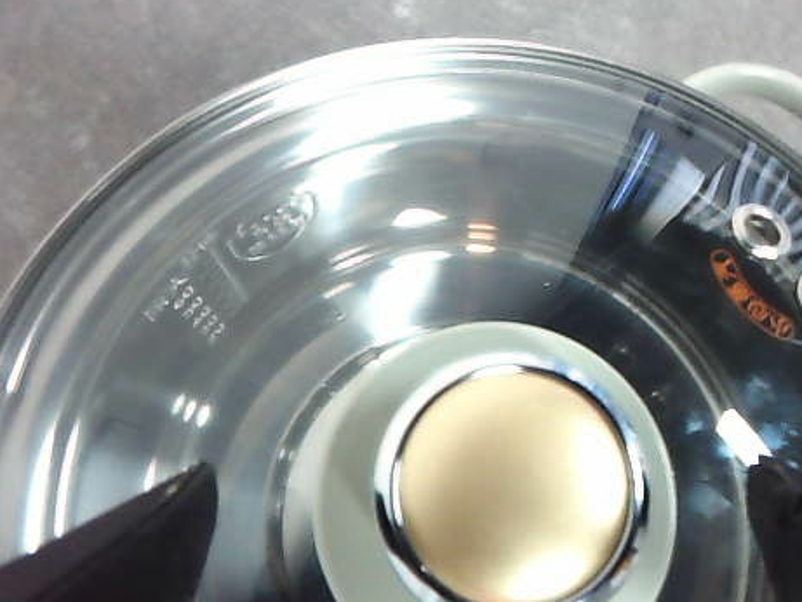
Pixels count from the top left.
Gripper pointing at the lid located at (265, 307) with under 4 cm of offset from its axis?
No.
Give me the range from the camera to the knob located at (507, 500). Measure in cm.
13.0 cm.
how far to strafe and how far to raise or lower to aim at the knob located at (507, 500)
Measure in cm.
Right by 0.4 cm / down by 0.1 cm.
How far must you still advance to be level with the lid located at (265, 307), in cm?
10.0 cm.
